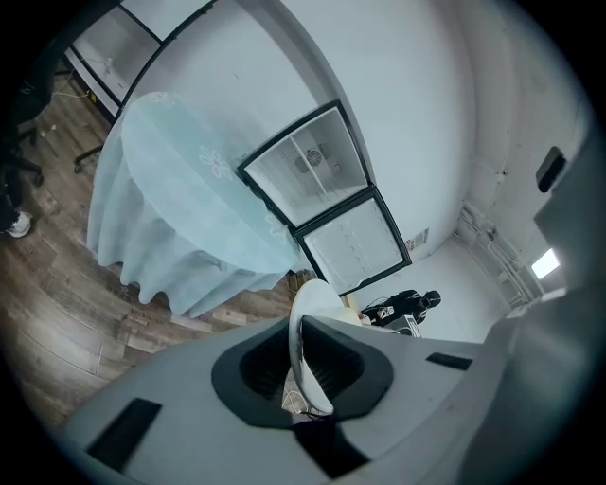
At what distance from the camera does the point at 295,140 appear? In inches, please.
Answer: It's roughly 23.9 in from the lens.
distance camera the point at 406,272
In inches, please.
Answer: 96.0 in or so.
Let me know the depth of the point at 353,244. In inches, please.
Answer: Around 25.3 in.
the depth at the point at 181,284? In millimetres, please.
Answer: It's about 320 mm away.
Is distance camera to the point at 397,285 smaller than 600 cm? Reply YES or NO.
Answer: YES.
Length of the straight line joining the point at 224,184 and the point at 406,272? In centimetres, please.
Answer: 316.5 cm
